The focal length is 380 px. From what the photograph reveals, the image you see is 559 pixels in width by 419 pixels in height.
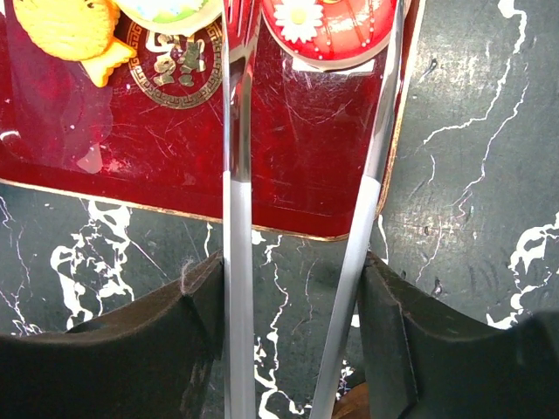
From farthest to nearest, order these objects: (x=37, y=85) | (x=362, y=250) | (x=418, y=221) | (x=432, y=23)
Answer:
(x=37, y=85)
(x=418, y=221)
(x=432, y=23)
(x=362, y=250)

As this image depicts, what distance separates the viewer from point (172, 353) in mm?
88

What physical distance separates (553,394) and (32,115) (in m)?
0.271

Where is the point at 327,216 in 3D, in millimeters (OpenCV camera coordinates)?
(27, 4, 211)

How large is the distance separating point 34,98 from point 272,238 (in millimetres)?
158

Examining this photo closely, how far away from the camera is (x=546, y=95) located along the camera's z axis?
17.4 centimetres

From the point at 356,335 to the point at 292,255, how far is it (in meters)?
0.066

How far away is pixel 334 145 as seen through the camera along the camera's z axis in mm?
201

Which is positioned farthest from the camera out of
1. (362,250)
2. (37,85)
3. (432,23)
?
(37,85)

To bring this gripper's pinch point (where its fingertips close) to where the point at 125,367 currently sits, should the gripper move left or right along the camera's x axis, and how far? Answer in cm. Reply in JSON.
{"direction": "left", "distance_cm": 3.2}

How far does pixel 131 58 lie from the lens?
8.28 inches

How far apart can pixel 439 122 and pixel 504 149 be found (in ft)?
0.119

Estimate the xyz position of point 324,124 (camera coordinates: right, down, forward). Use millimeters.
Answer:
(24, -45, 199)

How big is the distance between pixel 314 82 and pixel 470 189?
0.101 meters

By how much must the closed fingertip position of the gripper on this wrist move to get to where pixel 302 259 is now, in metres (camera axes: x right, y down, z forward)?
(0.009, 0.011, 0.078)

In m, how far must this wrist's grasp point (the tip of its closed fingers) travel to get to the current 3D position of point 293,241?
0.076

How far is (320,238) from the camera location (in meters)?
0.198

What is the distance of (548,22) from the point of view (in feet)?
0.544

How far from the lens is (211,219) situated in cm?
22.0

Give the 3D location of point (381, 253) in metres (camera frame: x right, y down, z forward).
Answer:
(0.059, 0.026, 0.215)

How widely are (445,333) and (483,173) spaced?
0.155 meters

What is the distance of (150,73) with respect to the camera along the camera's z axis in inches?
8.27

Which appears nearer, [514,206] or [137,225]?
[514,206]

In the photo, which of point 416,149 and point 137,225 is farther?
point 137,225

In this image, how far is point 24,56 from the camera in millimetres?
223

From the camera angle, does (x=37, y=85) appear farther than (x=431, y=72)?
Yes

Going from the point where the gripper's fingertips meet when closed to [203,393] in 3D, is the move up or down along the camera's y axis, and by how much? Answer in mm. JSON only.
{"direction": "down", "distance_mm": 36}
